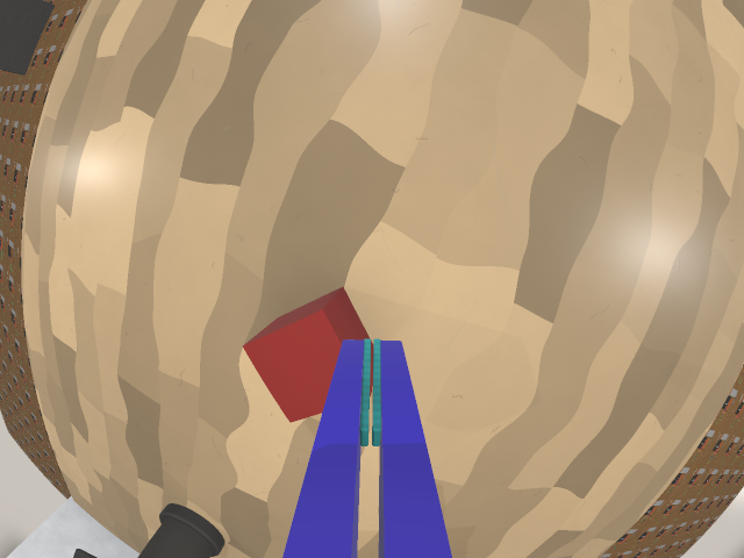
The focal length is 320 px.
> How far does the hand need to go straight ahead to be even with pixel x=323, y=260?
0.095 metres
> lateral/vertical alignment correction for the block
Left by 0.033 metres, down by 0.036 metres
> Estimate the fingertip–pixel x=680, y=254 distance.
0.249 metres
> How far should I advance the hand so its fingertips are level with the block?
0.034 metres
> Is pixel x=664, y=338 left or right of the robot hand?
Right
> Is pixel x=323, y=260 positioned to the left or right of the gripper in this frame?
Left
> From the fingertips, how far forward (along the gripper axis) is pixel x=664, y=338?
0.054 metres
